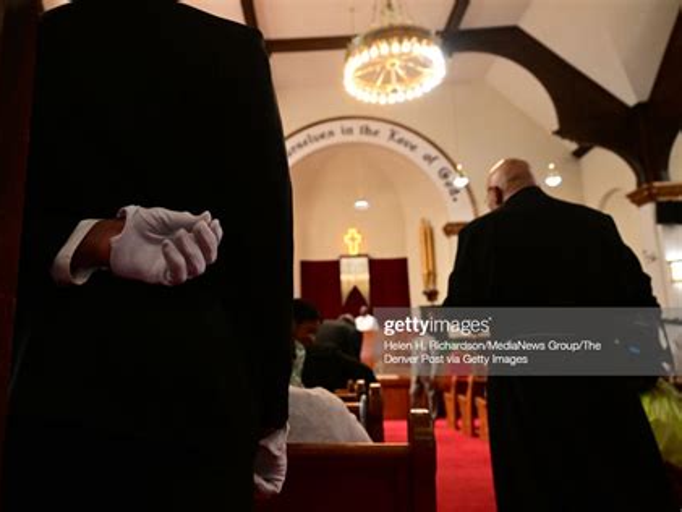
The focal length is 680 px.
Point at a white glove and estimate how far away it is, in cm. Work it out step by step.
Pixel: (164, 245)
Opposite edges: (112, 248), (219, 240)
Apparent size = √((219 - 112)² + (248 - 240)²) = 107 px
Physical size ≈ 13.0 cm
Distance from the camera = focal length · physical size / apparent size = 680 · 13.0 / 107 = 82.6 cm
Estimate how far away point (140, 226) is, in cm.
82.3
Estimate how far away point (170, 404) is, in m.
0.814
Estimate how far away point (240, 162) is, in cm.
88.6
